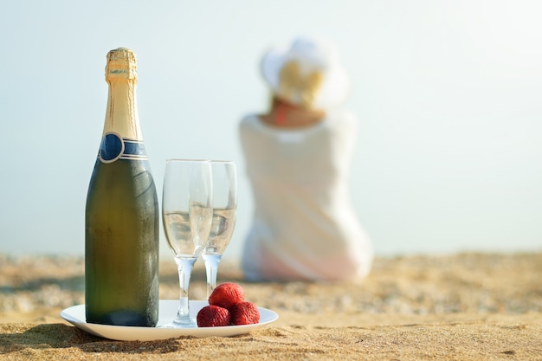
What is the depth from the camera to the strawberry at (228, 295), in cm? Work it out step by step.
Edge pixels: (208, 297), (245, 297)
Physical size across the line of sight ≈ 12.6 cm
Apparent size = 245 - 208 = 37 px
Focal length ≈ 650 px
Depth = focal length · physical size / apparent size = 650 · 12.6 / 37 = 221.4 cm
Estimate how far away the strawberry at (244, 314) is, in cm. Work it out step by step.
Edge pixels: (230, 313), (259, 313)
Physical size across the line of sight ≈ 10.0 cm
Apparent size = 259 - 230 = 29 px
Depth = focal length · physical size / apparent size = 650 · 10.0 / 29 = 224.1 cm
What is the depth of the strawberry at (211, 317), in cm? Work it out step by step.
Edge pixels: (196, 316), (230, 315)
Physical size across the line of sight ≈ 11.2 cm
Apparent size = √((230 - 196)² + (316 - 315)²) = 34 px
Depth = focal length · physical size / apparent size = 650 · 11.2 / 34 = 214.1 cm
